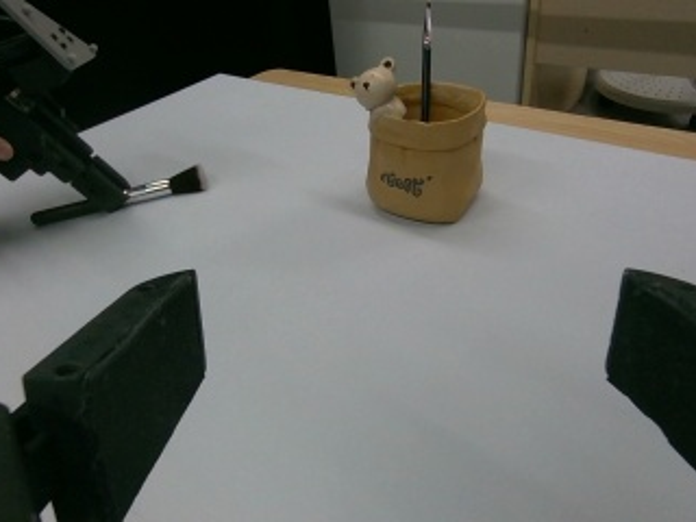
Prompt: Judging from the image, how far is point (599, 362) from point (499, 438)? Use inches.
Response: 2.7 inches

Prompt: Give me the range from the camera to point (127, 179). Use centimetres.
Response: 45.7 centimetres

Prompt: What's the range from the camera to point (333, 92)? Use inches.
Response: 24.5 inches

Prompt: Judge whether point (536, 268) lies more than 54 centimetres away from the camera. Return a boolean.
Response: False

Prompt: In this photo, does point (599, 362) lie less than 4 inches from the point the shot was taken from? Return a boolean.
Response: False

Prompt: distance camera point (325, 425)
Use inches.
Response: 8.8 inches

